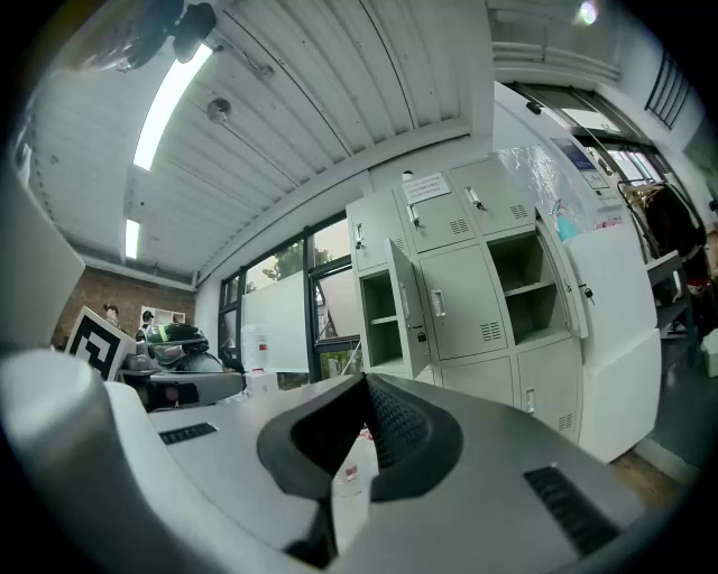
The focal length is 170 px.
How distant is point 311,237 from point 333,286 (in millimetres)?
831

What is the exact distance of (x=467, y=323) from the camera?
605mm

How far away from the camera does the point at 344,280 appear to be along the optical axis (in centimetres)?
192.7

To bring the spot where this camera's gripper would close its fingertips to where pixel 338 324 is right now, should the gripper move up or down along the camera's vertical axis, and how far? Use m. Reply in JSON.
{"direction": "down", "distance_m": 0.330}

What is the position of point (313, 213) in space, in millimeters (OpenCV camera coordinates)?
(-630, -1022, 2102)

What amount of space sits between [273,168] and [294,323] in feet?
6.326

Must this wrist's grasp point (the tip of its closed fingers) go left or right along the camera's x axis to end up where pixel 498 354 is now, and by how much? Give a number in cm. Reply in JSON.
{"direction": "right", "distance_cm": 53.2}

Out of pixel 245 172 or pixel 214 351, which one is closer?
pixel 245 172

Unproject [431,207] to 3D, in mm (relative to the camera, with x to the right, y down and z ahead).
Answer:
(348, -412, 764)

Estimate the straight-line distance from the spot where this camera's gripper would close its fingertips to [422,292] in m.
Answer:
0.664

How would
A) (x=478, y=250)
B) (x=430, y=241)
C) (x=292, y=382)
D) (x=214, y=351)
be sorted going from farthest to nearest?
(x=214, y=351), (x=292, y=382), (x=430, y=241), (x=478, y=250)

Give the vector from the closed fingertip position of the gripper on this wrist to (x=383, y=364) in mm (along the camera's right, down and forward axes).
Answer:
(109, 293, 649)

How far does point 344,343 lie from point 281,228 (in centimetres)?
184.8

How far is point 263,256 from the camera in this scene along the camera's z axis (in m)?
2.746

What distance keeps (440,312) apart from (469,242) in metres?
0.332

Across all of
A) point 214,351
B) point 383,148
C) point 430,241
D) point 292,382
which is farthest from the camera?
point 214,351

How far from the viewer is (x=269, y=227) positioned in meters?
2.219

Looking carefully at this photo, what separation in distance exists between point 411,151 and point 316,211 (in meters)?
1.332

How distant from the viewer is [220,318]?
3121 mm

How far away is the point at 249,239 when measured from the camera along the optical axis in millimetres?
2372

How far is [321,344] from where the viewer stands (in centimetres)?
177.9

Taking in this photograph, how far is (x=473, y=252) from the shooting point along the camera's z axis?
642 mm

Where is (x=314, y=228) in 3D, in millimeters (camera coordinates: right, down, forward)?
(-656, -885, 2287)

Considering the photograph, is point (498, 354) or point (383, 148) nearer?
point (498, 354)

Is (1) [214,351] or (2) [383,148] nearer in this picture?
(2) [383,148]

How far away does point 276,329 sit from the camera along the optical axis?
2262 mm

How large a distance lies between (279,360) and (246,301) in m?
1.425
